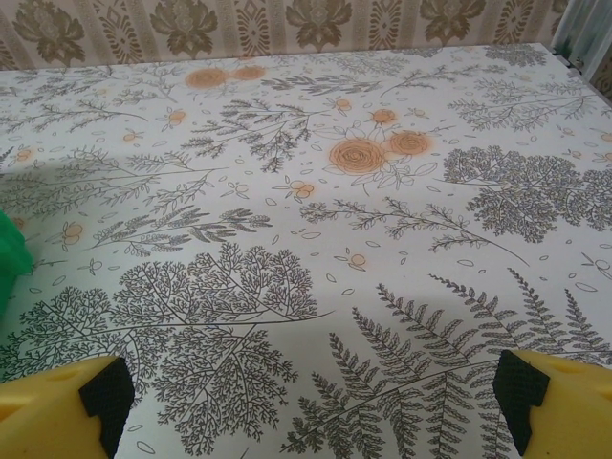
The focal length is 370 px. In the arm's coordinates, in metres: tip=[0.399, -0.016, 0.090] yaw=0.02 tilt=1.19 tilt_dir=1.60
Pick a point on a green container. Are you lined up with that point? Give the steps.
Green container: pixel (15, 258)
Where the gripper would land if it went straight down: (319, 447)
Offset right in the picture: about -0.158 m
Offset up in the picture: about 0.087 m
Picture right, in the arm's axes = (cos(yaw), sin(yaw)) = (cos(0.02), sin(0.02)) = (1.000, 0.020)
Picture up, in the arm's axes = (-sin(yaw), cos(yaw)) = (-0.020, 1.000)
Move = offset right * picture right + offset up * picture up = -0.158 * (1.000, 0.020) + 0.087 * (-0.020, 1.000) = (-0.160, 0.084) m
Target = tip + move = (0.399, -0.016) + (-0.160, 0.084) = (0.239, 0.068) m
Length of the move = sqrt((-0.160)^2 + 0.084^2) = 0.181 m
Lined up (within 0.02 m)? 0.181 >= 0.02, so no
